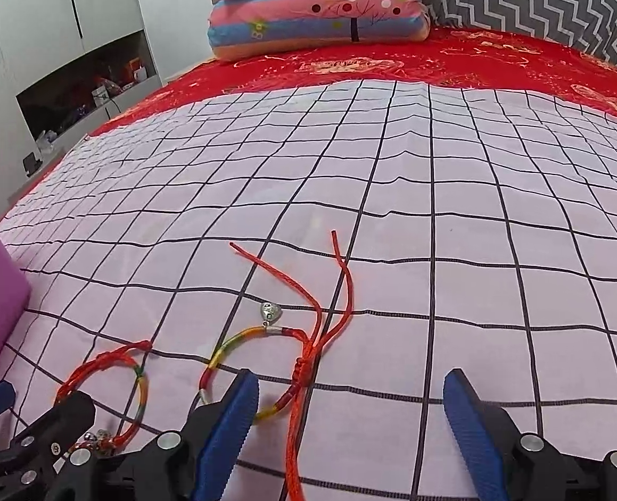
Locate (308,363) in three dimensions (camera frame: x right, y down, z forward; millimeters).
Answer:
(-1, 47, 131)

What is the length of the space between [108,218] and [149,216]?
0.201ft

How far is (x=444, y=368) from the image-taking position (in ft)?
0.393

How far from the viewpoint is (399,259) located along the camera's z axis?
0.168 m

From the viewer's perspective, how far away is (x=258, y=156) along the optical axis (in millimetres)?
293

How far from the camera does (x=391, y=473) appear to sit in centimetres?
9.4

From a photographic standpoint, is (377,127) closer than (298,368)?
No

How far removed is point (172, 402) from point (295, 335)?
0.218 feet

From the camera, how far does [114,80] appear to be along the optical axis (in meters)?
1.813

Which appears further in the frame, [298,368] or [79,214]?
[79,214]

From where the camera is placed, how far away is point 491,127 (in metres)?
0.285

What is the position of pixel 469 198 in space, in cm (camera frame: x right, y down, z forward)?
(10.5, -3.7, 19.8)

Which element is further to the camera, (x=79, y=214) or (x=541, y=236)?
(x=79, y=214)

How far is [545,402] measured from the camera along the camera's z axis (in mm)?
95

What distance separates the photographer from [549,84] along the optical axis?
17.79 inches

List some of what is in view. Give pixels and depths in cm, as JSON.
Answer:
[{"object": "red sheet", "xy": [456, 65], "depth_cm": 54.2}]

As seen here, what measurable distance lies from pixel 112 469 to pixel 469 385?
0.371ft

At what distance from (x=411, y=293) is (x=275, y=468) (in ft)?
0.330
